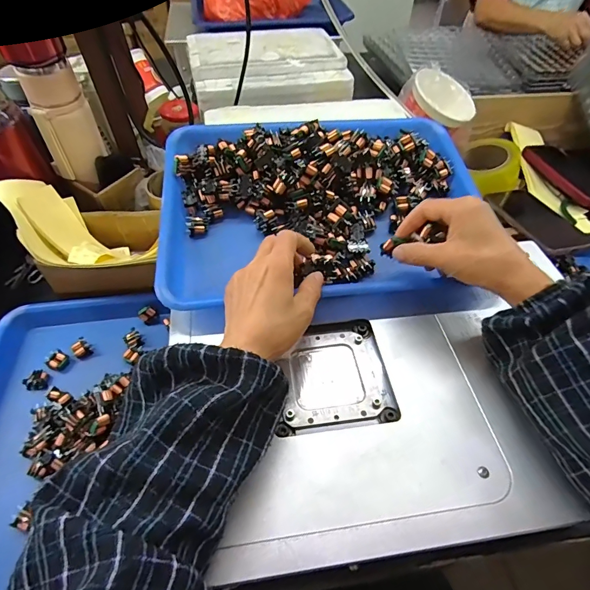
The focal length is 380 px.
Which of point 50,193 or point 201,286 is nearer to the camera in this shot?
point 201,286

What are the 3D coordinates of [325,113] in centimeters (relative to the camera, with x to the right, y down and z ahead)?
(4.5, -26.9, 56.9)

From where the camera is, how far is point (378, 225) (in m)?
0.415

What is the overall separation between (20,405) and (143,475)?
0.341 m

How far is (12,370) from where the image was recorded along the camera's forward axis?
17.92 inches

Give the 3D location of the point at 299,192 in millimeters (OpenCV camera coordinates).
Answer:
(4, -107, 401)

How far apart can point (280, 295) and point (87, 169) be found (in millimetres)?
450

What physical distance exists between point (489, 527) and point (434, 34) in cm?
121.2

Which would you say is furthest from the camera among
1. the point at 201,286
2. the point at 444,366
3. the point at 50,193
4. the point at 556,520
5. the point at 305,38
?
the point at 305,38

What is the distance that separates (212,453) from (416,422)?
15.5cm

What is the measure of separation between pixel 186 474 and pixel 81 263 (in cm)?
37.0

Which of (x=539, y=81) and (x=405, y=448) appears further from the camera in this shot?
(x=539, y=81)

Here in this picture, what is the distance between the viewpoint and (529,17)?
41.57 inches

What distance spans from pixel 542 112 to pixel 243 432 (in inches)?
34.73

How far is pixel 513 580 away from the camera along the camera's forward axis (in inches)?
35.74

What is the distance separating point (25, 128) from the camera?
0.493 metres

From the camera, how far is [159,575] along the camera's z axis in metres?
0.177

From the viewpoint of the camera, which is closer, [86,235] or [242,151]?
[242,151]

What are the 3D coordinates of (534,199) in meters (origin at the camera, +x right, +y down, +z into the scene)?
(0.405, -0.162, 0.650)

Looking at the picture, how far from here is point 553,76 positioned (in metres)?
1.016

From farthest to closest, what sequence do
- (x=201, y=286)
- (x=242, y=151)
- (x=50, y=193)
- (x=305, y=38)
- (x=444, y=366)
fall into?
(x=305, y=38) > (x=50, y=193) > (x=242, y=151) > (x=201, y=286) > (x=444, y=366)

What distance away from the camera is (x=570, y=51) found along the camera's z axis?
3.363 feet

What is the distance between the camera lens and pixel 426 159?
430mm
